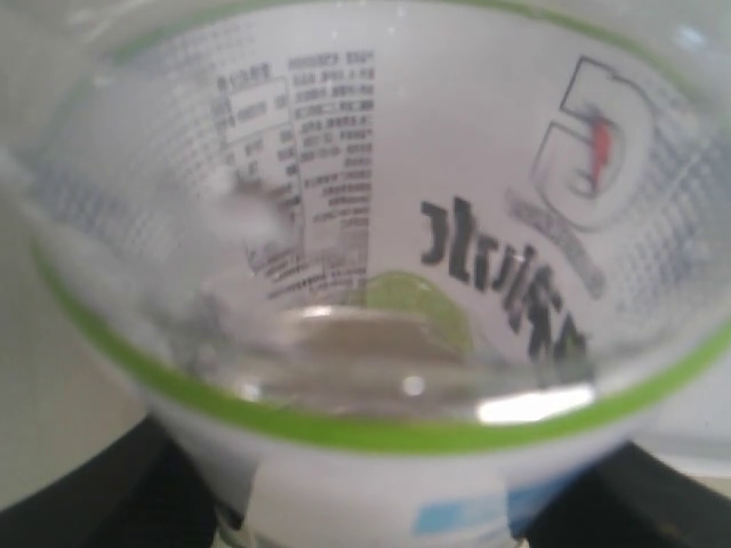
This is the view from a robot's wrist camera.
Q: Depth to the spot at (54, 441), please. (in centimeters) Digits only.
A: 16.7
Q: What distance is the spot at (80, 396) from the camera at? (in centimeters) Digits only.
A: 17.6
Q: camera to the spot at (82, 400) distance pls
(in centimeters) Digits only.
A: 17.6
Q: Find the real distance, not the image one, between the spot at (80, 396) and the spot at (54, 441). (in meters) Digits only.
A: 0.014
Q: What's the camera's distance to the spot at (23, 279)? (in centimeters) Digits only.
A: 19.7
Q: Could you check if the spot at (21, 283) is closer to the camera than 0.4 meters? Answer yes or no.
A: yes
